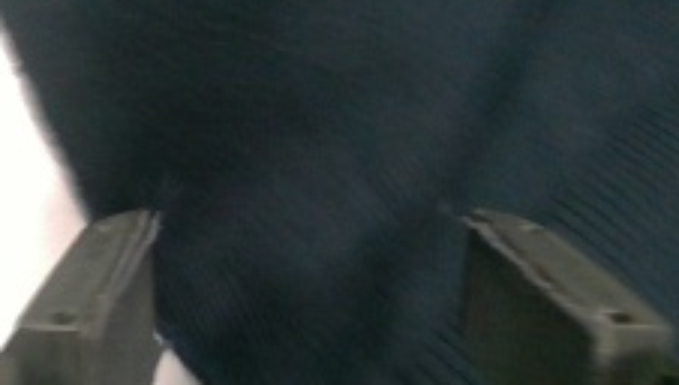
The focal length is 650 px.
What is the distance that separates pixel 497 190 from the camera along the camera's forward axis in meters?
0.174

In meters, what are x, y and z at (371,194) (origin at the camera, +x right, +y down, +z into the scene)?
(0.007, 0.000, 0.151)

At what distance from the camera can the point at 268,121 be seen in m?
0.151

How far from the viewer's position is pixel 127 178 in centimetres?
13.6

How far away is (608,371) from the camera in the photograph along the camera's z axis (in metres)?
0.073

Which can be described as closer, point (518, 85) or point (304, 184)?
point (304, 184)

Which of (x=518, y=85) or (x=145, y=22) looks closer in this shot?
(x=145, y=22)

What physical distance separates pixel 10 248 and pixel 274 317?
0.061 metres

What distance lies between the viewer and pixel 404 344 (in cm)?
13.2

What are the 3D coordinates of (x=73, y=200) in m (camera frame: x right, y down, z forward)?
(-0.060, 0.002, 0.139)

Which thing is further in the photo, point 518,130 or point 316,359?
point 518,130

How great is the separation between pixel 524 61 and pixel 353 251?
0.284 ft

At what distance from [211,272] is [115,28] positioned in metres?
0.058

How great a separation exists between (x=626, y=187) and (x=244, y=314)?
114mm

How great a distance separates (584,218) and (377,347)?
0.076 m

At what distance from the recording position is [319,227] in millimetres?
141

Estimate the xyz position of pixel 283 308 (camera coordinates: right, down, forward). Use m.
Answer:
(-0.012, 0.023, 0.131)

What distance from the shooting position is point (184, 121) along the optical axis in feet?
0.463

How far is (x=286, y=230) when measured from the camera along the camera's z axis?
140mm

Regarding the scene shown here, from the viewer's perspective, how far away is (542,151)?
7.26 inches
